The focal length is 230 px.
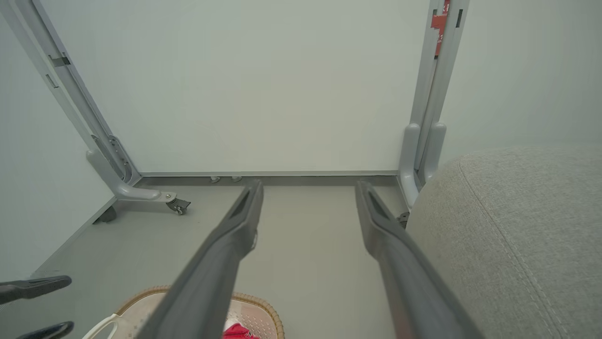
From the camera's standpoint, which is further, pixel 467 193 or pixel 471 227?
pixel 467 193

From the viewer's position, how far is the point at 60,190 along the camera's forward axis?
23.04 inches

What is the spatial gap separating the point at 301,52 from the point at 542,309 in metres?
0.584

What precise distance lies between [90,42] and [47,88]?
164 mm

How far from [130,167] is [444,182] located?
3.186 feet

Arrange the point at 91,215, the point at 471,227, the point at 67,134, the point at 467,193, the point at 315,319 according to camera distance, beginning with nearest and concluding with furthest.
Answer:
1. the point at 471,227
2. the point at 467,193
3. the point at 315,319
4. the point at 67,134
5. the point at 91,215

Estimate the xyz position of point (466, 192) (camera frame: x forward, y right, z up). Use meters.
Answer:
(0.284, 0.207, -0.030)

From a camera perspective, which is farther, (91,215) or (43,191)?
(91,215)

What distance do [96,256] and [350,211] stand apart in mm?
773

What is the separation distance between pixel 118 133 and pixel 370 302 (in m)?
0.908

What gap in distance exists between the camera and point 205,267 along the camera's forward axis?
0.215 ft

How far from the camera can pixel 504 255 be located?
20.8 centimetres

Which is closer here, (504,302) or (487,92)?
(504,302)

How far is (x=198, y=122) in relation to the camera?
70.4 centimetres

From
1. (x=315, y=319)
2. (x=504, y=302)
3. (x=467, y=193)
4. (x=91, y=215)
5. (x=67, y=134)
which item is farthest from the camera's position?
(x=91, y=215)

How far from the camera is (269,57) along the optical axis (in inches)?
22.54

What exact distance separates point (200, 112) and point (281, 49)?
0.308 metres

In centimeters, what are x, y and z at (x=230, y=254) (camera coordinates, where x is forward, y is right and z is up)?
(7.4, -2.2, -2.7)

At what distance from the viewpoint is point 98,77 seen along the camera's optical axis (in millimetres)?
652

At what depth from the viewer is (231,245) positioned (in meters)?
0.076

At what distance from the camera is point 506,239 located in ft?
0.708

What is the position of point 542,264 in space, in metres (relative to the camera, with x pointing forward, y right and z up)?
(0.183, 0.205, -0.081)

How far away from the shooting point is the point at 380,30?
0.513m
